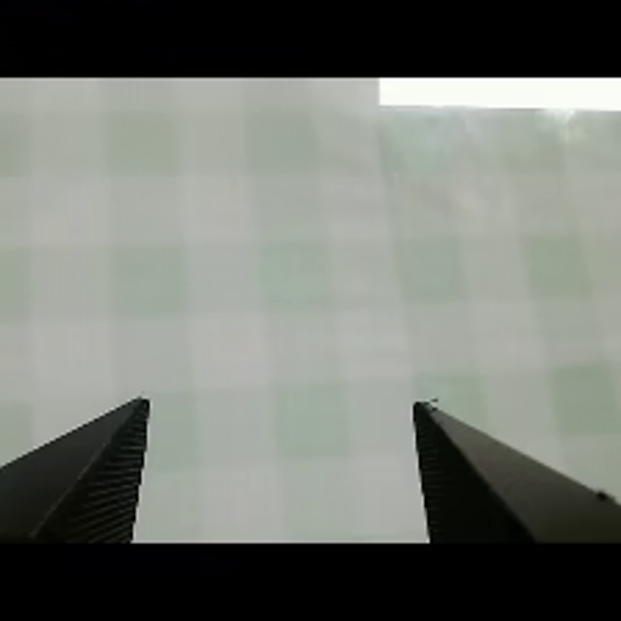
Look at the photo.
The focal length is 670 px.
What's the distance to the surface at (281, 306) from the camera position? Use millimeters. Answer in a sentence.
The distance between the lens and the surface at (281, 306) is 356 millimeters.
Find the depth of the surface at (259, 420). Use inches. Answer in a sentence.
The surface at (259, 420) has a depth from the camera of 13.4 inches.
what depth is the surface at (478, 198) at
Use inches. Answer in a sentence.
The distance from the camera to the surface at (478, 198) is 15.5 inches.
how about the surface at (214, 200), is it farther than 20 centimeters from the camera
yes
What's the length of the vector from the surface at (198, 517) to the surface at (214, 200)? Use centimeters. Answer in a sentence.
In the real scene, the surface at (198, 517) and the surface at (214, 200) are separated by 16.6 centimeters, point to point.
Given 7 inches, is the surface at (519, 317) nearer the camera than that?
no
